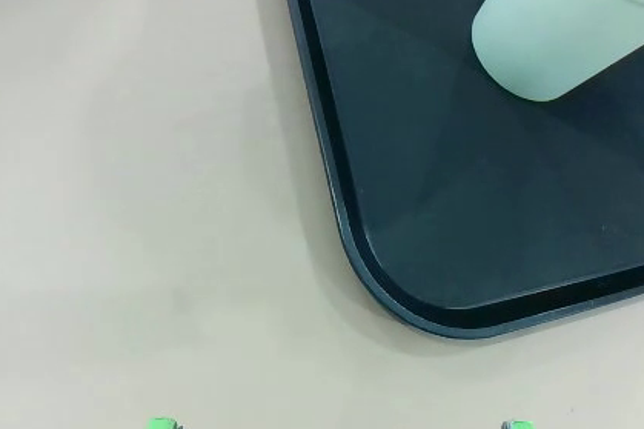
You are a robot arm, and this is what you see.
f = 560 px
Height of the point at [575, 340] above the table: 0 centimeters
